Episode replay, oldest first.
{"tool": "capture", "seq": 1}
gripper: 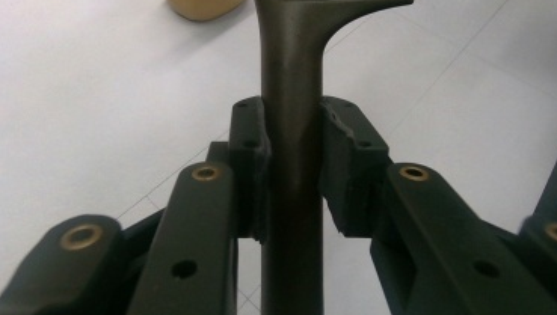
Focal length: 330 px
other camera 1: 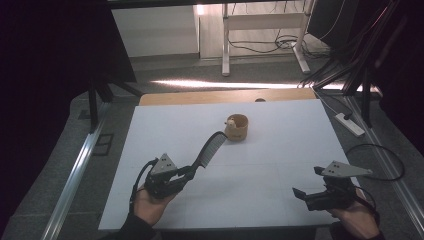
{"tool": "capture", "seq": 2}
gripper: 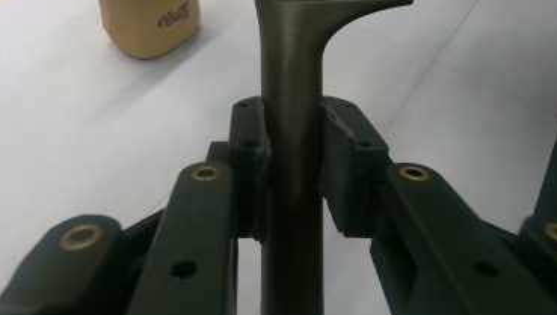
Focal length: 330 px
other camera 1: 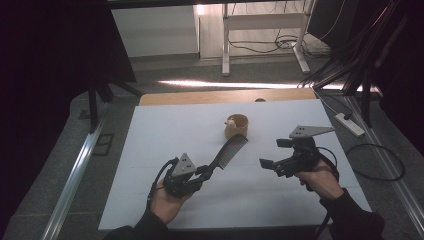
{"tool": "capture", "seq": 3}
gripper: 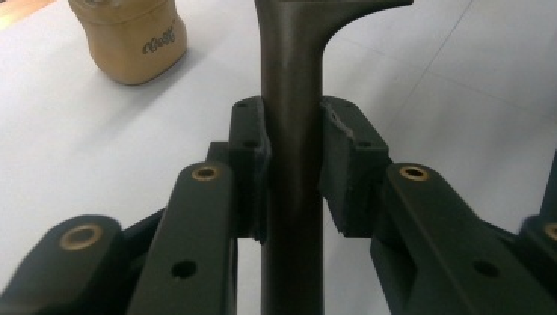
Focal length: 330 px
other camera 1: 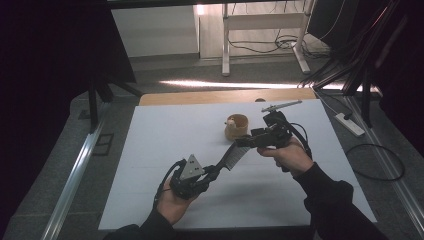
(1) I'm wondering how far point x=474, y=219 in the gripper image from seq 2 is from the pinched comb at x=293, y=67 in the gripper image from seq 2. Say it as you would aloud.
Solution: Sixty-five millimetres.
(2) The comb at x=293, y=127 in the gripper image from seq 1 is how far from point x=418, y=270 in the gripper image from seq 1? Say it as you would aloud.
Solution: Fifty-six millimetres.
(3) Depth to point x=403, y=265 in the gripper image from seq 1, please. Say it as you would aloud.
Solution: Seventy-six millimetres.
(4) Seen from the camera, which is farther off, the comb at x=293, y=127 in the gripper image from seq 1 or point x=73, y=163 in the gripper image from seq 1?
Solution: Point x=73, y=163 in the gripper image from seq 1.
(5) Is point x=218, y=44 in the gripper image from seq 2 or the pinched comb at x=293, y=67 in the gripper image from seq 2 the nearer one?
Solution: The pinched comb at x=293, y=67 in the gripper image from seq 2.
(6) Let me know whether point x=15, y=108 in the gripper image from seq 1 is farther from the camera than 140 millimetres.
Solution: Yes.
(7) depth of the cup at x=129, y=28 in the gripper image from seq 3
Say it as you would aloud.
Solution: Two hundred forty-two millimetres.
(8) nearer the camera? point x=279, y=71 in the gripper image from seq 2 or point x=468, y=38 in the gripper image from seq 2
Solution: Point x=279, y=71 in the gripper image from seq 2.
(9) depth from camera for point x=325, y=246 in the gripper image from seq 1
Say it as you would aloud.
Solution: Two hundred five millimetres.
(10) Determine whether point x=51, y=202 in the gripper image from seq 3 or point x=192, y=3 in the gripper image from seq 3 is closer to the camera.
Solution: Point x=51, y=202 in the gripper image from seq 3.
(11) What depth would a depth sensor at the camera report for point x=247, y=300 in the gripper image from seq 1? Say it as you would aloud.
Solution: One hundred eighty-three millimetres.
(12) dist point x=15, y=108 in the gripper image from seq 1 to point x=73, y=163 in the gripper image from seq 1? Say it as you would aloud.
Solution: Seventy-three millimetres.
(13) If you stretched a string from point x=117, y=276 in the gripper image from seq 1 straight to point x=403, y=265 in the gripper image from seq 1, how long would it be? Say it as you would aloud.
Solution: Sixty-one millimetres.
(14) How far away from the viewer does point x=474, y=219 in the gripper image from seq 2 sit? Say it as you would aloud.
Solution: Sixty-six millimetres.
